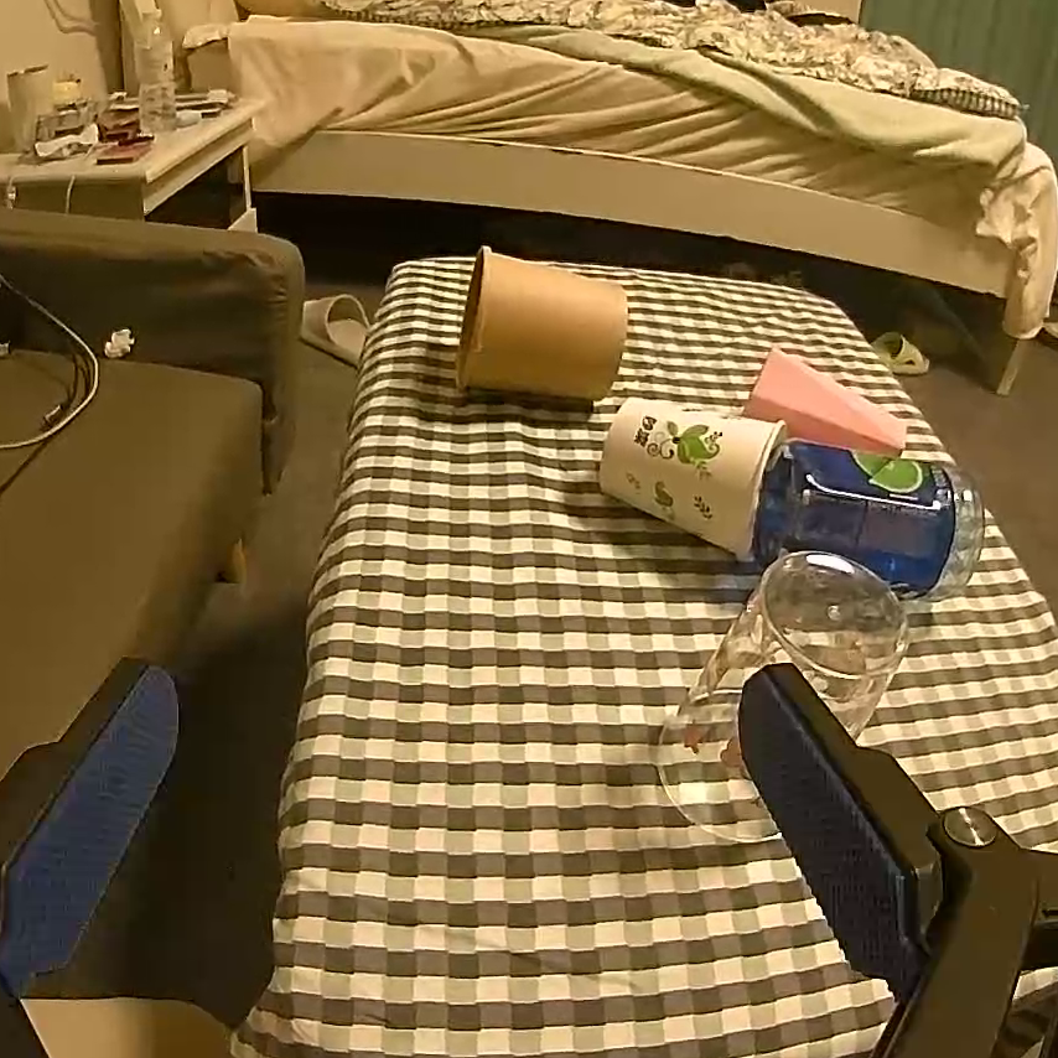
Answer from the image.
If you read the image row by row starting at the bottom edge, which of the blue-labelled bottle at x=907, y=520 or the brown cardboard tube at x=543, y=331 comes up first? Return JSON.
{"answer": "the blue-labelled bottle"}
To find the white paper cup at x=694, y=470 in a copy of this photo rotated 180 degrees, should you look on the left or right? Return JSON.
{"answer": "left"}
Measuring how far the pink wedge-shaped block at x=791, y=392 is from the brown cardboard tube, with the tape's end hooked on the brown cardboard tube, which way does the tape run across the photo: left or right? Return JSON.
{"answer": "right"}
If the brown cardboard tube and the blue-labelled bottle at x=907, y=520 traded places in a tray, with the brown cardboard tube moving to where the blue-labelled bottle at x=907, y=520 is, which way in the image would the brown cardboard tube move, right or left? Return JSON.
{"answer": "right"}
